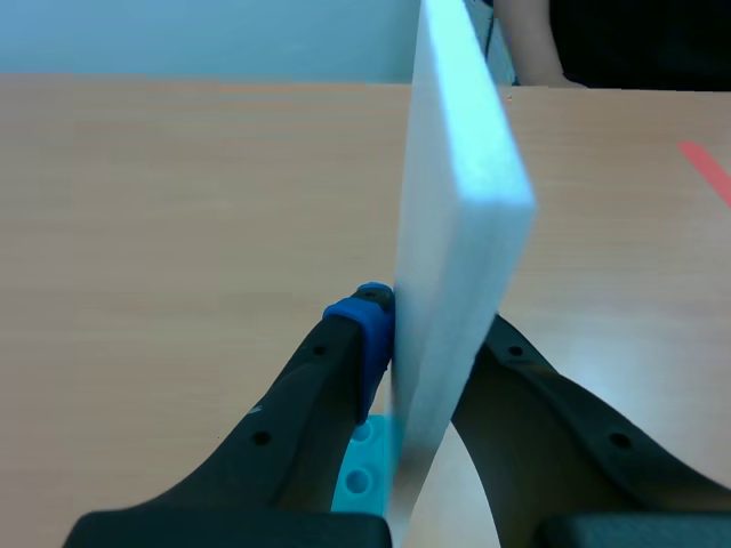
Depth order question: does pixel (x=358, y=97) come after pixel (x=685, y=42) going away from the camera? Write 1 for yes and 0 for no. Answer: 0
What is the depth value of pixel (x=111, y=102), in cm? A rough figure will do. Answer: 38
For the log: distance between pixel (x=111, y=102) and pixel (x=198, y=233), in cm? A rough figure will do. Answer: 20
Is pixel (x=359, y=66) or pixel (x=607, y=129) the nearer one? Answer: pixel (x=607, y=129)
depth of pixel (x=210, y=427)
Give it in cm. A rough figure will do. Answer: 20
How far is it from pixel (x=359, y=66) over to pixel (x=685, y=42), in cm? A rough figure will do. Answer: 46
